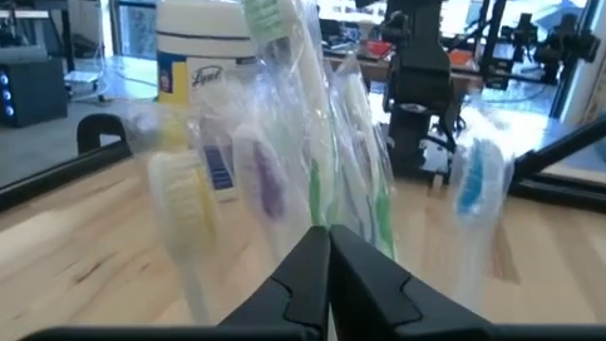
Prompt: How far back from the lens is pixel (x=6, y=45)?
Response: 3.29 m

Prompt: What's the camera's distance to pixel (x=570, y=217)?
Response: 0.51 m

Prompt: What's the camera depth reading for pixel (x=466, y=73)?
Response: 1.81 m

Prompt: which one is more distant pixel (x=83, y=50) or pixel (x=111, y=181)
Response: Pixel (x=83, y=50)

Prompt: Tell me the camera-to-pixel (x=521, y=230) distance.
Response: 0.47 m

